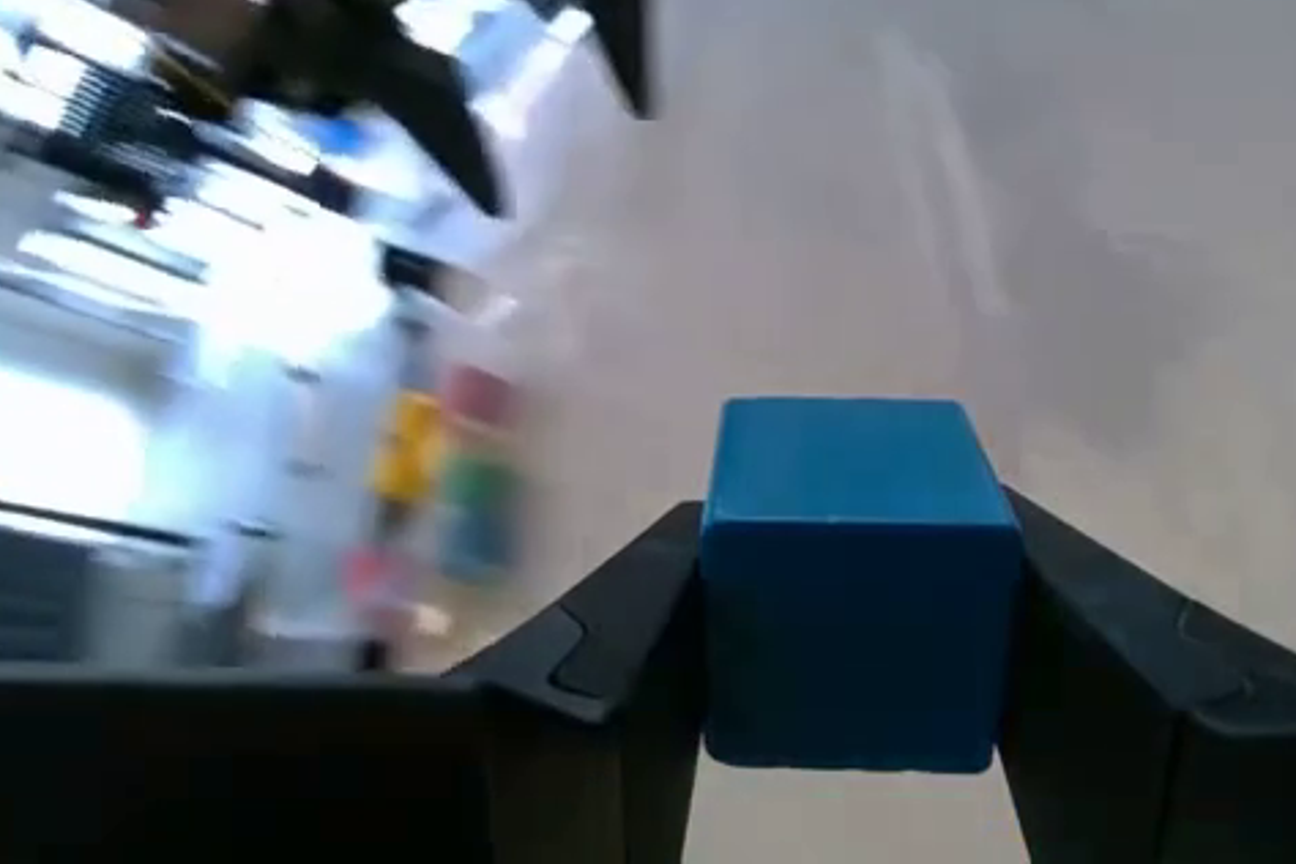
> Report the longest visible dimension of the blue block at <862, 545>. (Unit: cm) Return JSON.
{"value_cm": 4.1}
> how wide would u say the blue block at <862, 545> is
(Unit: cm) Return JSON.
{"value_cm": 2.9}
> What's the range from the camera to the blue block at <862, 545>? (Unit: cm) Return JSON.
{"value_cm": 8.1}
